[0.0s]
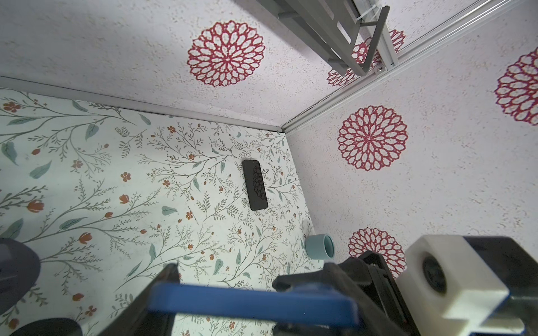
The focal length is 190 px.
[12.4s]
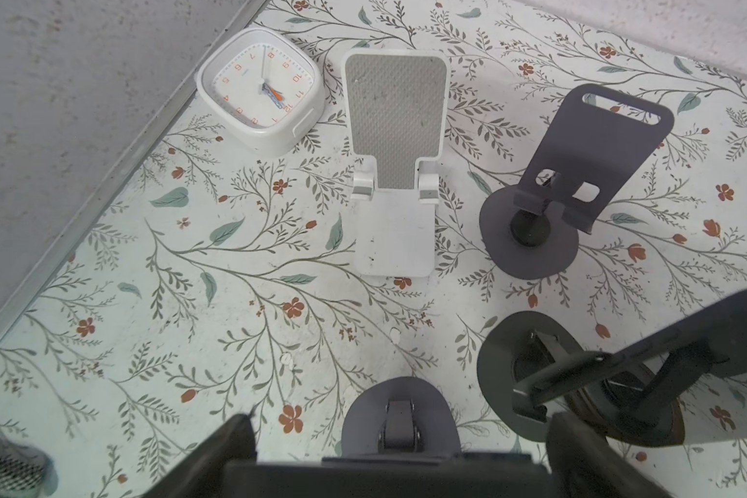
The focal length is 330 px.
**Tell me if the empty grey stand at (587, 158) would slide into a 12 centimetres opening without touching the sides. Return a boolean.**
True

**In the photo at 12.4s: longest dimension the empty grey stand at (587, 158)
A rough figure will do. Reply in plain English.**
I'd say 14 centimetres.

